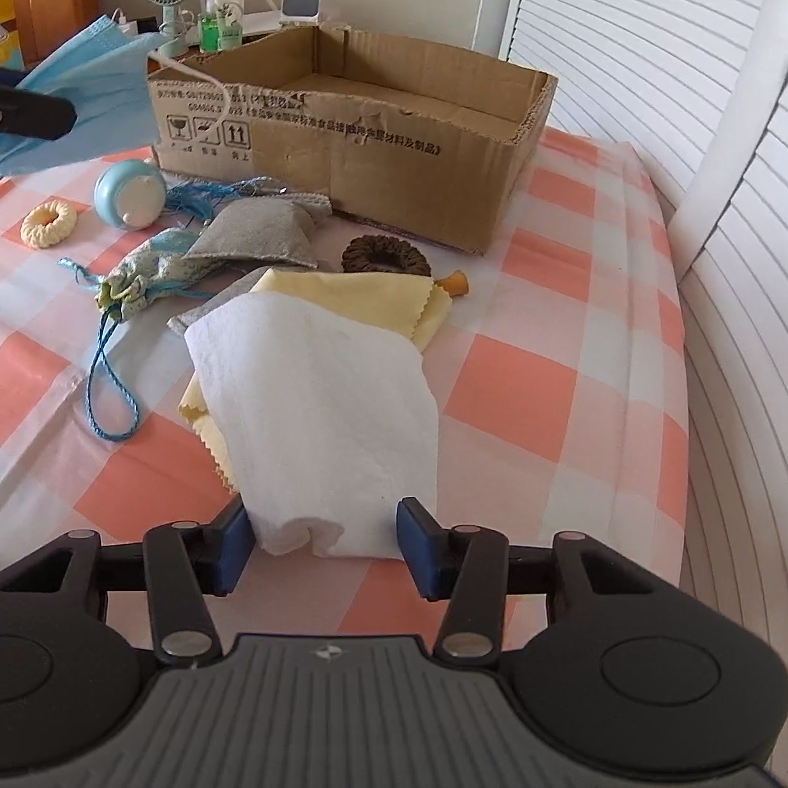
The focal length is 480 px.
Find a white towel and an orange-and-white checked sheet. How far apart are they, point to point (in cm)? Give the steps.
White towel: at (321, 403), depth ≈ 15.2 cm
Orange-and-white checked sheet: at (555, 371), depth ≈ 21.6 cm
Offset in the image plane ≈ 11.5 cm
Depth offset = 21.6 - 15.2 = 6.4 cm
Distance = √(offset in the image plane² + depth offset²) = √(11.5² + 6.4²) = 13.2 cm
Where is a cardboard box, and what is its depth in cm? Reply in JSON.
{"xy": [416, 135], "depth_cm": 21.5}
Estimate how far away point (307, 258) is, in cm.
22.5
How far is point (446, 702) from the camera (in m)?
0.046
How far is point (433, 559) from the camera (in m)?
0.097
